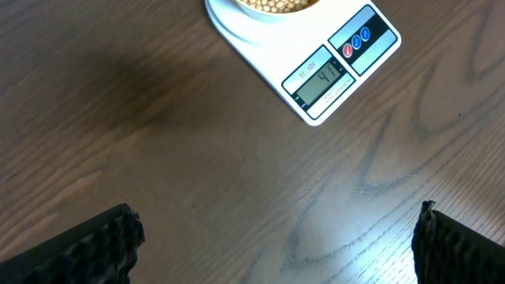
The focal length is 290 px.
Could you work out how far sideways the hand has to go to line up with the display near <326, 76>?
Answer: right by 5.2 cm
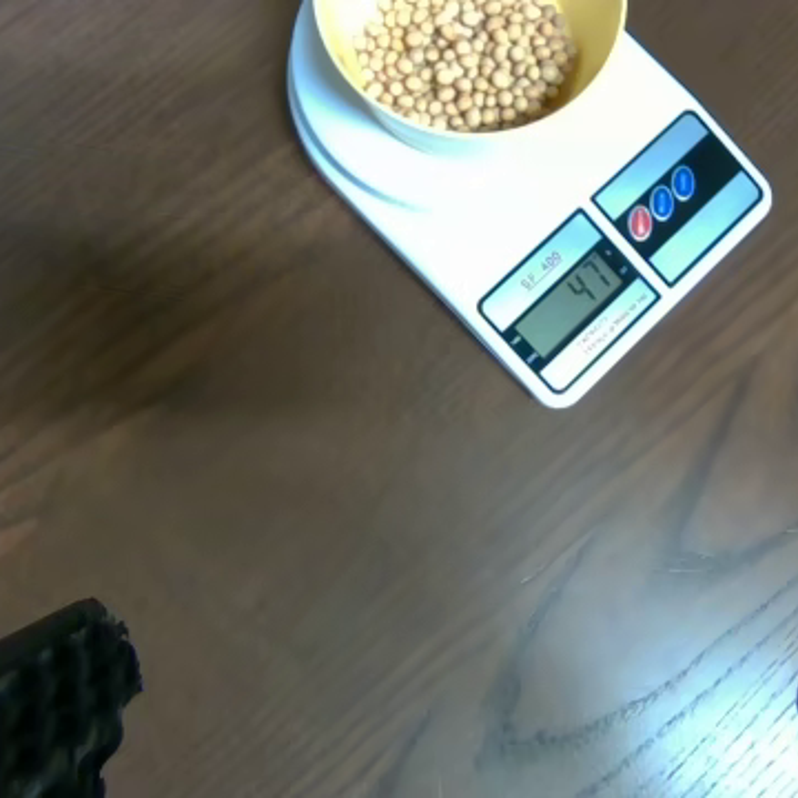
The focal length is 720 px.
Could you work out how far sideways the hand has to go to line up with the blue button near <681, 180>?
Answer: right by 9.7 cm
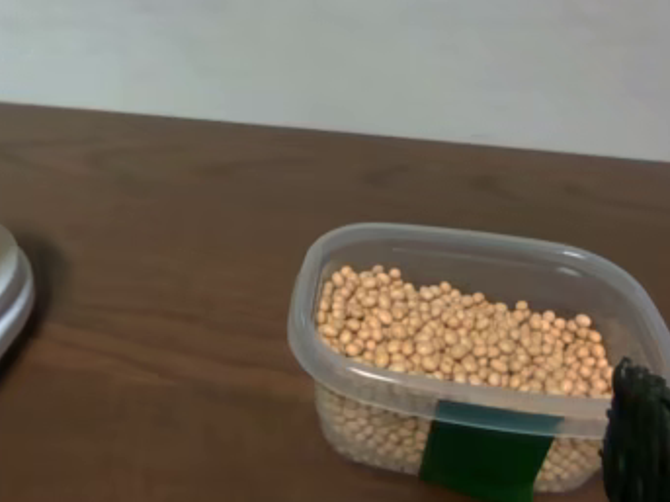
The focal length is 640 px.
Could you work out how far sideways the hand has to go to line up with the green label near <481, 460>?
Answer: right by 8.3 cm
